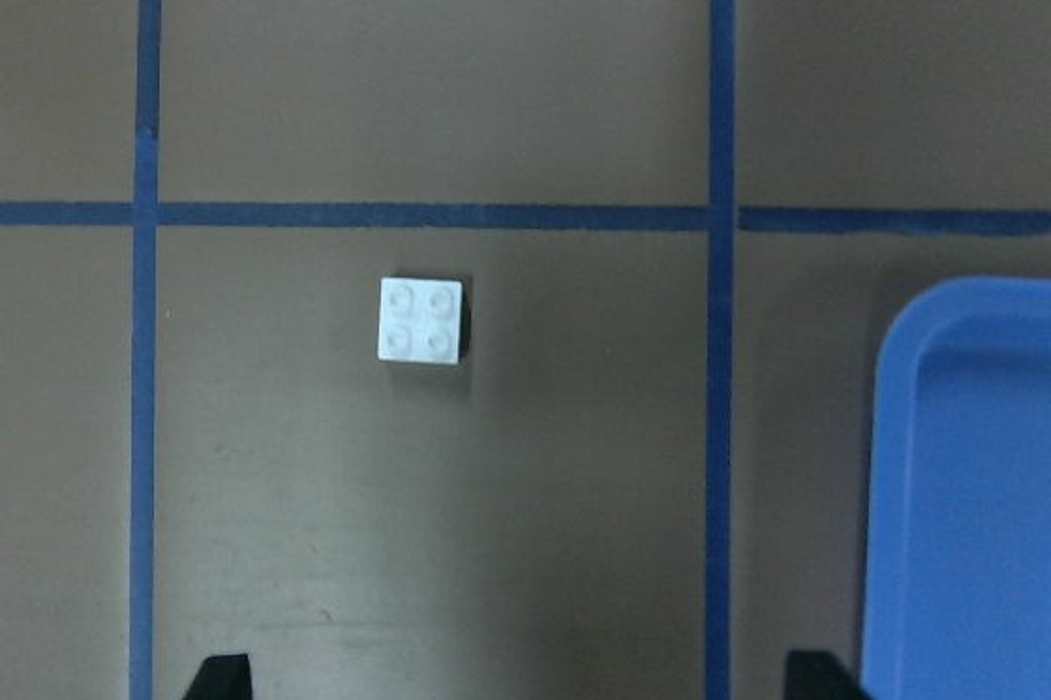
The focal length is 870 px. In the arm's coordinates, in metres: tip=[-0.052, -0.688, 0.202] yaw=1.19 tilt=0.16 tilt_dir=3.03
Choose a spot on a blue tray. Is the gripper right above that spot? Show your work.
Blue tray: pixel (958, 605)
Going straight down, the gripper lands at: (512, 509)
Offset right in the image ~ 0.179 m
Offset up in the image ~ -0.040 m
Image right, in the arm's axes = (cos(yaw), sin(yaw)) = (cos(1.19), sin(1.19)) = (0.372, 0.928)
Image up, in the arm's axes = (-sin(yaw), cos(yaw)) = (-0.928, 0.372)
Move = offset right * image right + offset up * image up = 0.179 * (0.372, 0.928) + (-0.040) * (-0.928, 0.372) = (0.104, 0.151) m
Goal = tip + move = (-0.052, -0.688) + (0.104, 0.151) = (0.052, -0.537) m
Length of the move = sqrt(0.104**2 + 0.151**2) = 0.183 m
Lined up (within 0.02 m)? 0.183 >= 0.02, so no
